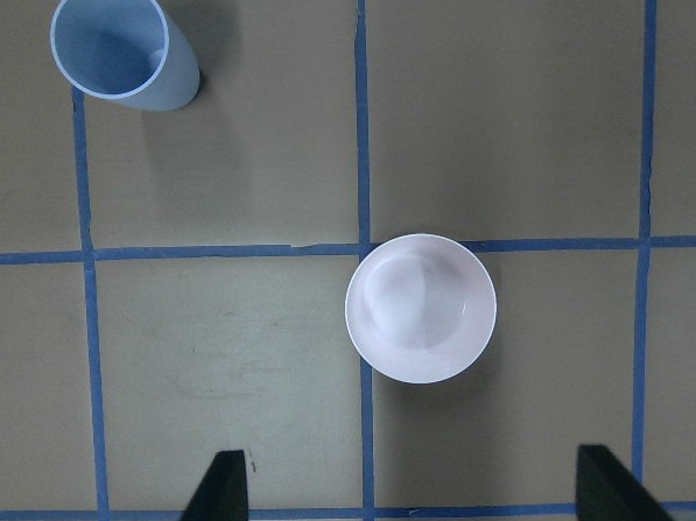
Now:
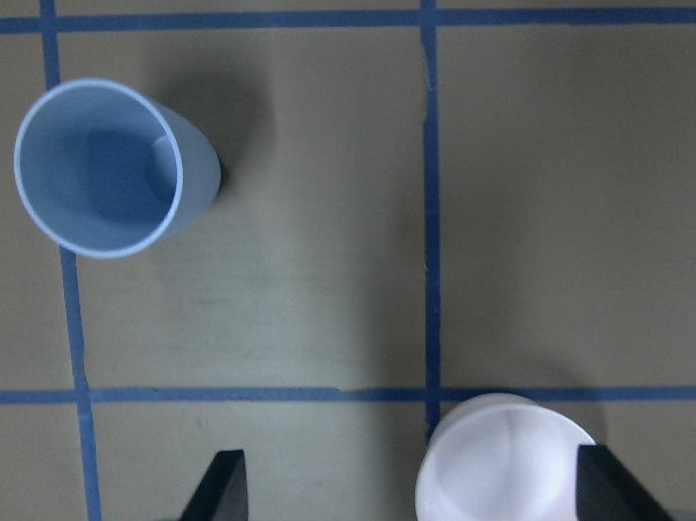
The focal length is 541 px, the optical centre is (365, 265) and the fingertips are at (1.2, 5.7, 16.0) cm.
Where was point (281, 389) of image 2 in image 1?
[245, 247]
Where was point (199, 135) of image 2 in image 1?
[184, 39]
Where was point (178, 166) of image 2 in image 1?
[166, 41]
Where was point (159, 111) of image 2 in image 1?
[157, 3]
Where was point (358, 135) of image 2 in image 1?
[305, 49]
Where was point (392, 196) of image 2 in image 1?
[331, 95]
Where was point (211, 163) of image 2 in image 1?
[192, 61]
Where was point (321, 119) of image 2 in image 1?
[277, 37]
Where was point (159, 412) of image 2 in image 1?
[148, 267]
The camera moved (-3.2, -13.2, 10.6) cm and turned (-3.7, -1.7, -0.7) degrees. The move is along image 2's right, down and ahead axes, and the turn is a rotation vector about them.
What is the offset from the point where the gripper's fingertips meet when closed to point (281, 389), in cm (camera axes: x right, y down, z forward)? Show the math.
In image 1: (245, 247)
Lens distortion: small
Without the rotation = (245, 247) rotated by (3.7, 1.7, 0.7) degrees = (262, 211)
Shift in y = 211 - 389 = -178 px
Pixels from centre = 211 - 265 = -54 px
Depth = (focal length * move down - pixels from centre * move ahead) / shift = (541 * (-13.2) - (-54) * 10.6) / (-178) = (-7141.2 - (-572.4)) / (-178) = -6568.8 / (-178) = 36.9 cm
Right of the camera = (x - centre x) * depth / focal length = (281 - 365) * 36.9 / 541 = -5.7 cm
Down from the camera = (y - centre y) * depth / focal length = (389 - 265) * 36.9 / 541 = 8.5 cm
From the fingertips = (right, down, depth) - fingertips = (-5.7, 8.5, 36.9) - (1.2, 5.7, 16.0) = (-6.9, 2.8, 20.9) cm
If I closed now, would that point be between the fingertips? no
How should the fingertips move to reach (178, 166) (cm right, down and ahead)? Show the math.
In image 1: (166, 41)
Lens distortion: small
Without the rotation = (166, 41) rotated by (3.7, 1.7, 0.7) degrees = (181, -1)
Shift in y = -1 - 166 = -167 px
Pixels from centre = -1 - 265 = -266 px
Depth = (focal length * move down - pixels from centre * move ahead) / shift = (541 * (-13.2) - (-266) * 10.6) / (-167) = (-7141.2 - (-2819.6)) / (-167) = -4321.6 / (-167) = 25.9 cm
Right of the camera = (x - centre x) * depth / focal length = (178 - 365) * 25.9 / 541 = -9.0 cm
Down from the camera = (y - centre y) * depth / focal length = (166 - 265) * 25.9 / 541 = -4.7 cm
From the fingertips = (right, down, depth) - fingertips = (-9.0, -4.7, 25.9) - (1.2, 5.7, 16.0) = (-10.2, -10.4, 9.9) cm
If I closed now, would that point be between the fingertips? no
